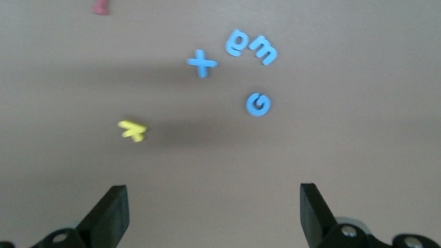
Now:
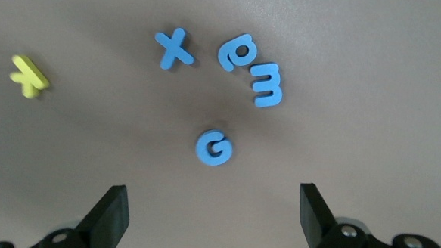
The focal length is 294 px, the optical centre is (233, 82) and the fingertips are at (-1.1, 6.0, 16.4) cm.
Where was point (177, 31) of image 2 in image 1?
[197, 52]
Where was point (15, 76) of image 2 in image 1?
[125, 134]
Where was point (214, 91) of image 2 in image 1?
[237, 72]
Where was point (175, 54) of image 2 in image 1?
[204, 65]
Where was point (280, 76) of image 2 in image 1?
[267, 40]
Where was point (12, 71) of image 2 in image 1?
[122, 132]
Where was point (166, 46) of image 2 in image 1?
[196, 64]
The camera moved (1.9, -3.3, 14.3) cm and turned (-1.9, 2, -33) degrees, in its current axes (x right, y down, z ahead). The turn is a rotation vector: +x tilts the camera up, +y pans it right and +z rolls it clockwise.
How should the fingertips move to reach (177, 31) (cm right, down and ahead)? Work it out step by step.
Match in image 1: (197, 52)
Lens distortion: small
Corrected for the turn = (197, 52) rotated by (1.9, -2, 33) degrees = (212, 25)
Shift in x = 212 - 177 = 35 px
Pixels from centre = 212 - 233 = -21 px
Depth = (focal length * move right - pixels from centre * move ahead) / shift = (294 * 1.9 - (-21) * 14.3) / 35 = (558.6 - (-300.3)) / 35 = 858.9 / 35 = 24.5 cm
Right of the camera = (x - centre x) * depth / focal length = (177 - 233) * 24.5 / 294 = -4.7 cm
Down from the camera = (y - centre y) * depth / focal length = (31 - 82) * 24.5 / 294 = -4.2 cm
Offset = (right, down, depth) - fingertips = (-4.7, -4.2, 24.5) - (-1.1, 6.0, 16.4) = (-3.6, -10.2, 8.1) cm
Would the fingertips close on that exact spot? no
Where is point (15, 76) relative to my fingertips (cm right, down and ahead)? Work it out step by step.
Match in image 1: (125, 134)
Lens distortion: small
Corrected for the turn = (125, 134) rotated by (1.9, -2, 33) degrees = (106, 54)
Shift in x = 106 - 15 = 91 px
Pixels from centre = 106 - 233 = -127 px
Depth = (focal length * move right - pixels from centre * move ahead) / shift = (294 * 1.9 - (-127) * 14.3) / 91 = (558.6 - (-1816.1)) / 91 = 2374.7 / 91 = 26.1 cm
Right of the camera ≈ -19.7 cm
Down from the camera ≈ -0.5 cm
Offset = (right, down, depth) - fingertips = (-19.7, -0.5, 26.1) - (-1.1, 6.0, 16.4) = (-18.6, -6.5, 9.7) cm
Would the fingertips close on that exact spot? no
